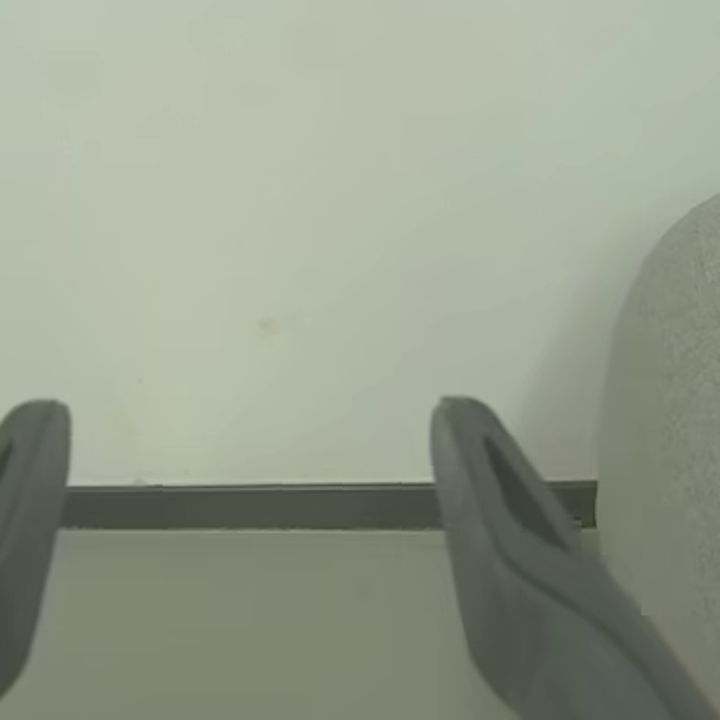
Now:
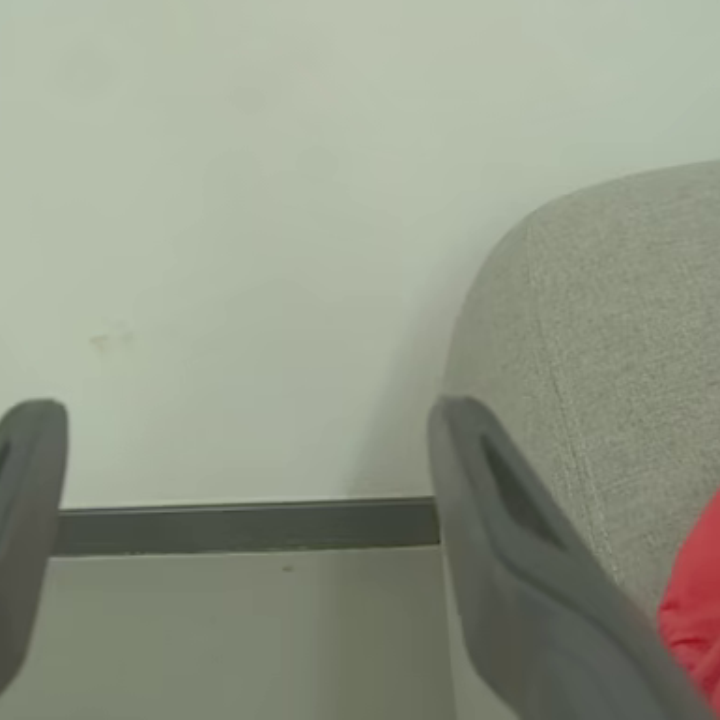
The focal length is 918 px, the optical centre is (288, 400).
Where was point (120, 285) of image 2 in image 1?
[286, 275]
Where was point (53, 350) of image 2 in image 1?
[219, 336]
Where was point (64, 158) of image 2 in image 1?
[241, 156]
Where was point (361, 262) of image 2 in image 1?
[521, 253]
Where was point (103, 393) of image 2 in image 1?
[264, 377]
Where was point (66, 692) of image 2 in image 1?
[225, 657]
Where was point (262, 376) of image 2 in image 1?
[417, 363]
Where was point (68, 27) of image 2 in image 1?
[252, 34]
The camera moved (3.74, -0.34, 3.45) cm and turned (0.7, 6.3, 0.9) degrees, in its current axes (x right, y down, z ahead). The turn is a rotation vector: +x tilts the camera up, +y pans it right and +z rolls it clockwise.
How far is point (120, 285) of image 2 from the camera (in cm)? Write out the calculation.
In image 1: (286, 275)
Lens distortion: small
Without the rotation = (286, 275) rotated by (-0.7, -6.3, -0.9) degrees = (183, 286)
Disparity in x = 183 - 120 = 63 px
Pixels from centre = 183 - 288 = -105 px
Depth = (focal length * move right - pixels from centre * move ahead) / disparity = (918 * 3.74 - (-105) * 3.45) / 63 = (3433.32 - (-362.25)) / 63 = 3795.57 / 63 = 60.2 cm
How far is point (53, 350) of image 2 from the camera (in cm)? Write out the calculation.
In image 1: (219, 336)
Lens distortion: small
Without the rotation = (219, 336) rotated by (-0.7, -6.3, -0.9) degrees = (115, 348)
Disparity in x = 115 - 53 = 62 px
Pixels from centre = 115 - 288 = -173 px
Depth = (focal length * move right - pixels from centre * move ahead) / disparity = (918 * 3.74 - (-173) * 3.45) / 62 = (3433.32 - (-596.85)) / 62 = 4030.17 / 62 = 65.0 cm
